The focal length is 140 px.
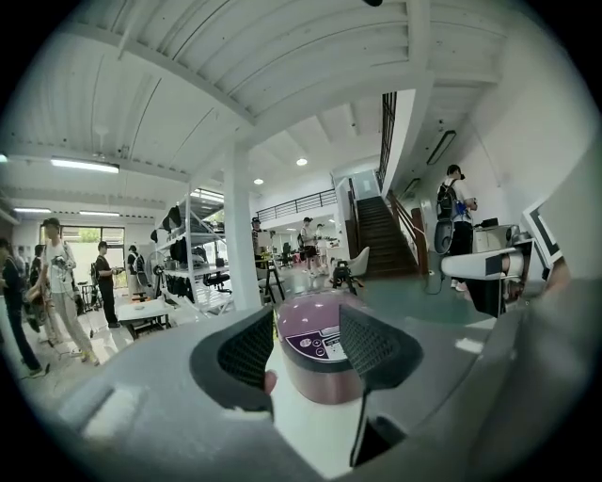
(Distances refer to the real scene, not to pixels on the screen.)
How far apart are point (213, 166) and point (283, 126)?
1264mm

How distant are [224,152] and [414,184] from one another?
4.764 meters

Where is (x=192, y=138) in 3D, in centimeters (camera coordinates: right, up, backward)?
(-158.3, 141.3, -147.7)

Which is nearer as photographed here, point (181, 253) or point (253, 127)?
point (181, 253)

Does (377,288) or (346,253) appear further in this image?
(346,253)

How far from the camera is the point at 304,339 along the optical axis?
0.241 m

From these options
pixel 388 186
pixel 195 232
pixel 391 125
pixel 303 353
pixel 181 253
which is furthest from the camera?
pixel 388 186

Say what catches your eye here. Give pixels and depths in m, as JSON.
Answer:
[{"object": "cooker", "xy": [315, 362], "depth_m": 0.194}]

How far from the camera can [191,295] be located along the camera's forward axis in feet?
3.825

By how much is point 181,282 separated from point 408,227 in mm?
4220

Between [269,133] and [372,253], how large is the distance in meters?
3.367

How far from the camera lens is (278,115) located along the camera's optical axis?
130.1 cm

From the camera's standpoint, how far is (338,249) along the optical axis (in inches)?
123.41

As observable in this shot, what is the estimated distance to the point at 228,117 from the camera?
133.0cm

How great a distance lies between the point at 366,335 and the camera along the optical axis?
65 millimetres

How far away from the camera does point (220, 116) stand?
1.281 m

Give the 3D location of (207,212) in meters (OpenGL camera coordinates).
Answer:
(-1.384, 0.362, -1.817)

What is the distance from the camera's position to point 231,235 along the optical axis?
58.92 inches
